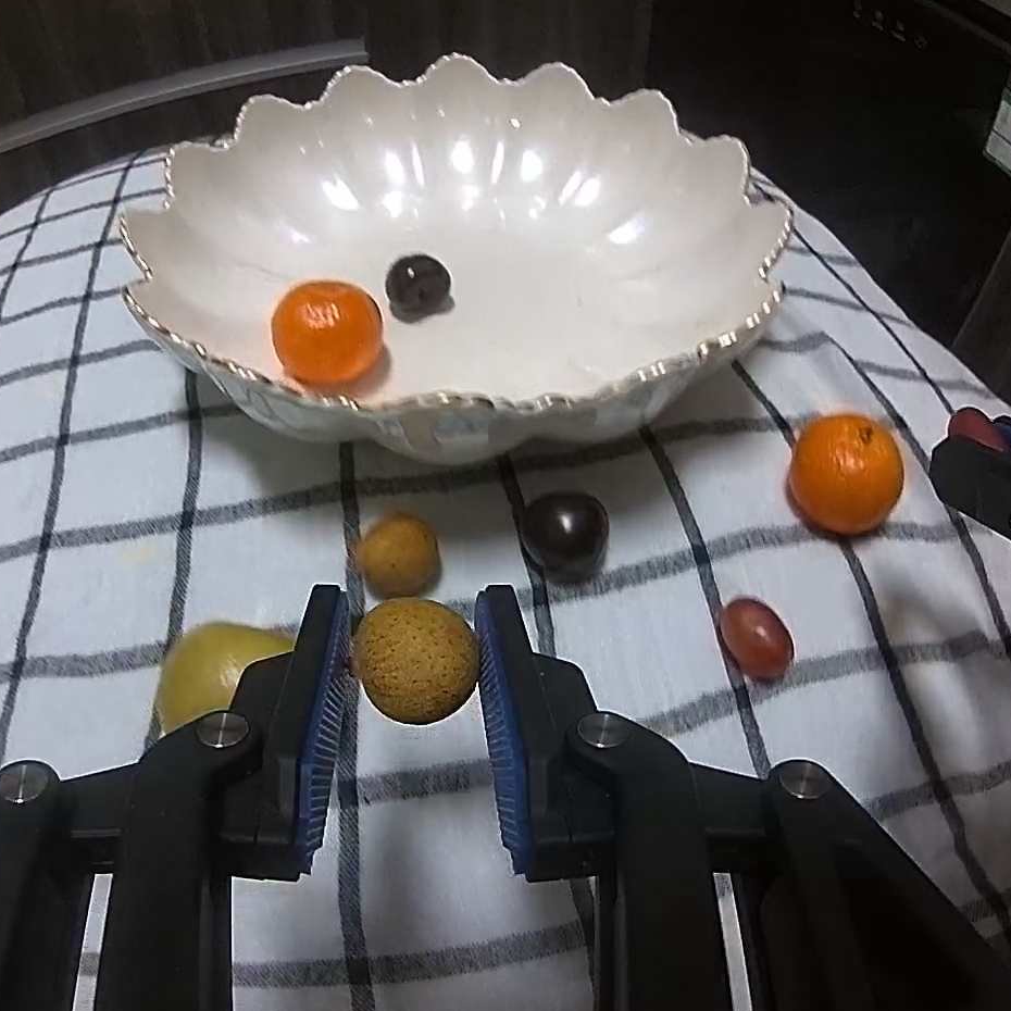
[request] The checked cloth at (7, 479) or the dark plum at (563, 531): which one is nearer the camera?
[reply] the dark plum
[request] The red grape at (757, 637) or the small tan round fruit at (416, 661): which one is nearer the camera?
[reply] the small tan round fruit
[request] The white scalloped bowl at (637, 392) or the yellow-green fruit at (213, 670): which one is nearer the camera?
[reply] the yellow-green fruit
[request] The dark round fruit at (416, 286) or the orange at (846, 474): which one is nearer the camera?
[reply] the orange
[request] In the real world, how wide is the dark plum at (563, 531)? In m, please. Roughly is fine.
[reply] 0.03 meters
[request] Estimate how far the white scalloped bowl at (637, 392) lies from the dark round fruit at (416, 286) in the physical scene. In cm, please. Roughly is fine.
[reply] 13 centimeters
